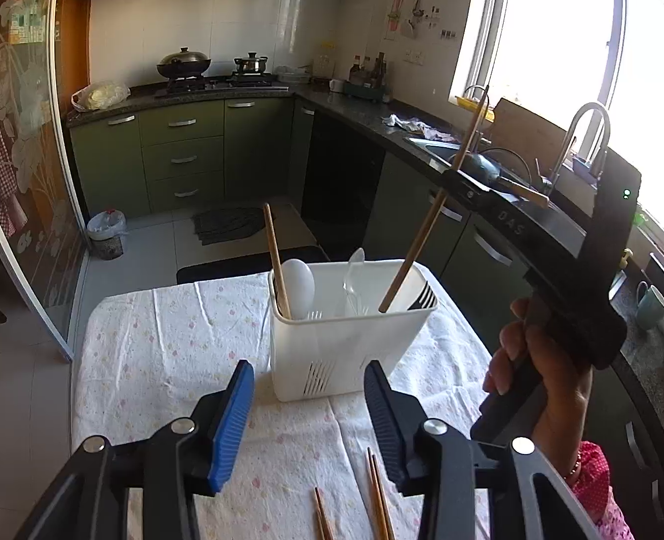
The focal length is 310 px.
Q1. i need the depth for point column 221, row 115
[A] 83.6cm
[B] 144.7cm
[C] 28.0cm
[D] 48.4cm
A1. [B] 144.7cm

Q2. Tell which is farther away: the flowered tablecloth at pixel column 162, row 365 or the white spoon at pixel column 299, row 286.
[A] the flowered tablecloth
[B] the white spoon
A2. [A] the flowered tablecloth

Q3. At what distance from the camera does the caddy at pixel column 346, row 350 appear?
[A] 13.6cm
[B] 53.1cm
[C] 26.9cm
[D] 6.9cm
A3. [C] 26.9cm

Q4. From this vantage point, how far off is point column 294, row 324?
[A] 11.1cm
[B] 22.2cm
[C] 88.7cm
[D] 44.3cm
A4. [B] 22.2cm

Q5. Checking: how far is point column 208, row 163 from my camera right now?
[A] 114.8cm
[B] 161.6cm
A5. [B] 161.6cm

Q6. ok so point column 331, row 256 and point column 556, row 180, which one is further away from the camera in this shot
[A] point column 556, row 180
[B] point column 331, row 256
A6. [B] point column 331, row 256

